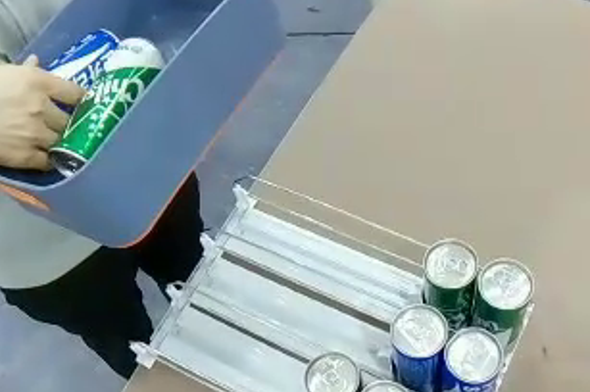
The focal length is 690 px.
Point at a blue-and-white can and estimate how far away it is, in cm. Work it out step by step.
Position in the image: (471, 367)
Edges: (442, 363), (497, 380)
Size in pixels = sqrt((497 - 442)^2 + (380 - 363)^2) = 58 px
Real size ≈ 5.0 cm
Distance = focal length * real size / size in pixels = 690 * 5.0 / 58 = 59.5 cm
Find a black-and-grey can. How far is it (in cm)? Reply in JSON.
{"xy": [335, 377], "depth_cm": 61.8}
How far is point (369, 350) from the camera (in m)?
0.752
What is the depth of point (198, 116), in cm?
59.8
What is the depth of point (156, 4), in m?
0.668
